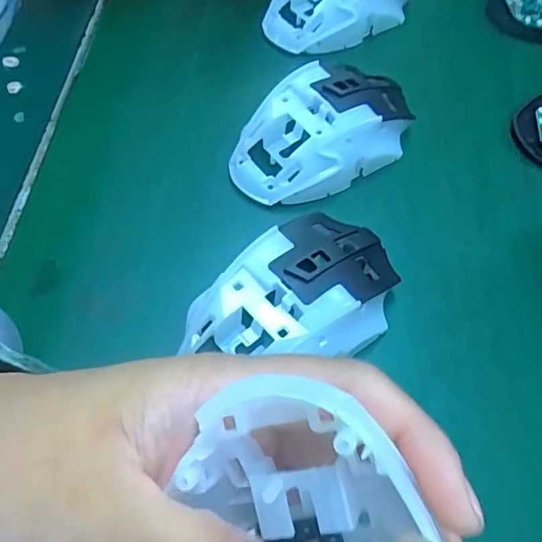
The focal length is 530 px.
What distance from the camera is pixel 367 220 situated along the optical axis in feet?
0.906

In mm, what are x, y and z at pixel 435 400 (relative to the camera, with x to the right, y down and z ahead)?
(74, 59, 238)

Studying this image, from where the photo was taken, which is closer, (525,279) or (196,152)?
(525,279)

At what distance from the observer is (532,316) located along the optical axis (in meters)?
0.262

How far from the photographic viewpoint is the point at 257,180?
11.16 inches

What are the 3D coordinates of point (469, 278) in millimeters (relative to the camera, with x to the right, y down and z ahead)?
(102, 4, 271)

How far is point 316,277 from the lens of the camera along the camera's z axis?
0.228 metres

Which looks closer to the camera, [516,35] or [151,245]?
[151,245]

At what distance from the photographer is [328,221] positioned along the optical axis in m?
0.265

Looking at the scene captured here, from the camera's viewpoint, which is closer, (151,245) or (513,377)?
(513,377)

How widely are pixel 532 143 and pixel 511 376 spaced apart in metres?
0.153

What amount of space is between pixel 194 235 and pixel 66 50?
0.533 feet

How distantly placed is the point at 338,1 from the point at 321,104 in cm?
10.3

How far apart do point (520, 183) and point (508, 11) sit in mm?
149

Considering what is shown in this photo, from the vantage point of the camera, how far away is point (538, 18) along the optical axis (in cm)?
37.0

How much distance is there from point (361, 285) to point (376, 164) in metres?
0.091

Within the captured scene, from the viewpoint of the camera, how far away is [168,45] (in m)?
0.358

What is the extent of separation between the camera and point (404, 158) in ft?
1.012

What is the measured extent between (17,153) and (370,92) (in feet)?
0.657

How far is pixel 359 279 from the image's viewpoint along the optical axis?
0.239 metres

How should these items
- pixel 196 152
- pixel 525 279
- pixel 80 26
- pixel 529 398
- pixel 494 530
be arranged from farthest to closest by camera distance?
1. pixel 80 26
2. pixel 196 152
3. pixel 525 279
4. pixel 529 398
5. pixel 494 530

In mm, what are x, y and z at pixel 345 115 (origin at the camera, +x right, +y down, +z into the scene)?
(39, -82, 279)

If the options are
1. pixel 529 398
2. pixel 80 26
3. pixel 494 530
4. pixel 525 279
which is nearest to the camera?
pixel 494 530
